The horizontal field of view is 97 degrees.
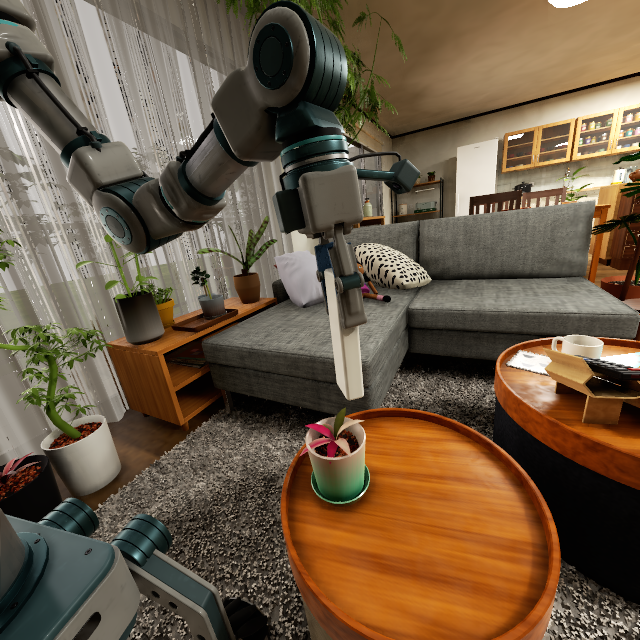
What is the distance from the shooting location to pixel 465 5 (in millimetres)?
2359

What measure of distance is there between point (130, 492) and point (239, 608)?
0.64 metres

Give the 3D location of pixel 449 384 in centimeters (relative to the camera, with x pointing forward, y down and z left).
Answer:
(136.7, 31.3, -62.9)

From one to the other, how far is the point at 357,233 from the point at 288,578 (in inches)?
70.27

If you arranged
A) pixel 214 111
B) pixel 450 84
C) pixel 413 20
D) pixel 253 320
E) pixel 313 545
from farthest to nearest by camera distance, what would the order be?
pixel 450 84
pixel 413 20
pixel 253 320
pixel 313 545
pixel 214 111

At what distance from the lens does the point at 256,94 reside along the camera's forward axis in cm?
23.8

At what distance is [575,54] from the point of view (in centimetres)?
340.0

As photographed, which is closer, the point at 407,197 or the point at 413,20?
the point at 413,20

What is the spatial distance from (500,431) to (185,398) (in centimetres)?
133.4

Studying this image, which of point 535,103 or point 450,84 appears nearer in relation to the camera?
point 450,84

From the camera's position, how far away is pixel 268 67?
219 mm

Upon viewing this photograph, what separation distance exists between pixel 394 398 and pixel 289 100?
4.185 feet

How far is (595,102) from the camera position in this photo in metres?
4.44

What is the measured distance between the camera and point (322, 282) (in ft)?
1.07

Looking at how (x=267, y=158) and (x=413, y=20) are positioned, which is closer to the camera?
(x=267, y=158)

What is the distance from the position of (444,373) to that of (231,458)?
110.4cm

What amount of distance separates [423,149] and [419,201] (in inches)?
38.10

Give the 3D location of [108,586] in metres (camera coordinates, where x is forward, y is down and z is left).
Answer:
(0.382, 0.362, 0.287)

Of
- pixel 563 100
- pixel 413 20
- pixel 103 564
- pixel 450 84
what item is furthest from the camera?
pixel 563 100

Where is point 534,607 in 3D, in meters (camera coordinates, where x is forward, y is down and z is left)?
(0.351, 0.358, -0.267)

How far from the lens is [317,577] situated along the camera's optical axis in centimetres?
42.5

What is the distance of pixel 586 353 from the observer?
74.2 centimetres

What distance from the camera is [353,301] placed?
0.904 ft
